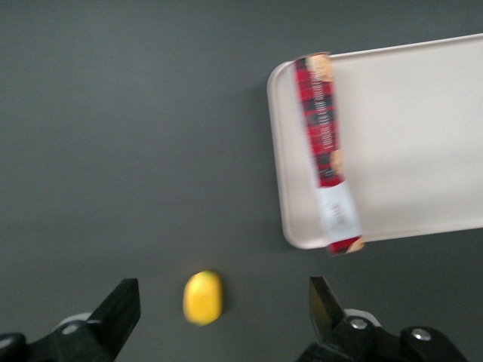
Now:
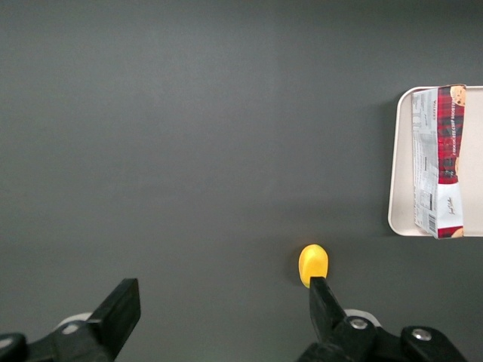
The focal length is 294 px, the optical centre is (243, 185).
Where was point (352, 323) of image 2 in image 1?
on the gripper
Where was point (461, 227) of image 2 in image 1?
[358, 237]
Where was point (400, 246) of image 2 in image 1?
[306, 262]
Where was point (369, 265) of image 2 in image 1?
[273, 288]
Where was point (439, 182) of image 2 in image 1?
[316, 185]
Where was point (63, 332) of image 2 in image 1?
on the gripper
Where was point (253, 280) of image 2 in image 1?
hidden
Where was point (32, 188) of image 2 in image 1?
out of view
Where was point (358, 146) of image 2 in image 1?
[229, 145]
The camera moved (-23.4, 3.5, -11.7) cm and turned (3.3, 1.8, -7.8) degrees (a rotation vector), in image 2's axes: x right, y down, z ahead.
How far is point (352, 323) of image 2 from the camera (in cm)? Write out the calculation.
Match in image 1: it moves with the camera, so can't triangulate
Depth ≈ 10.2 cm
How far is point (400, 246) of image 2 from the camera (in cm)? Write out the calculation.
Match in image 1: (306, 262)
Lens distortion: small
Corrected for the turn = (306, 262) rotated by (-3.3, -1.8, 7.8) degrees = (285, 287)
Shift in x = 285 - 400 = -115 px
Pixels from centre = 285 - 243 = 42 px
Depth = (focal length * move right - pixels from centre * move ahead) / shift = (294 * (-23.4) - 42 * (-11.7)) / (-115) = (-6879.6 - (-491.4)) / (-115) = -6388.2 / (-115) = 55.5 cm
